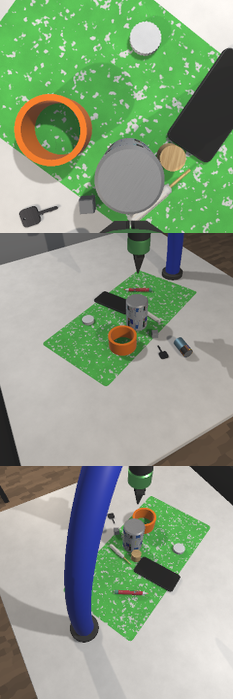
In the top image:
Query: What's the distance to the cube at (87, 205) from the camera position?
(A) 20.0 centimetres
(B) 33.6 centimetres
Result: B
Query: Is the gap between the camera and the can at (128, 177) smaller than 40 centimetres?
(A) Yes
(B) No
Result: A
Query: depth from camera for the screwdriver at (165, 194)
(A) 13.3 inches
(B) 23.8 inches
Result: A
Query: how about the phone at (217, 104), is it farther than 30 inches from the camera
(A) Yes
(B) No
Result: B
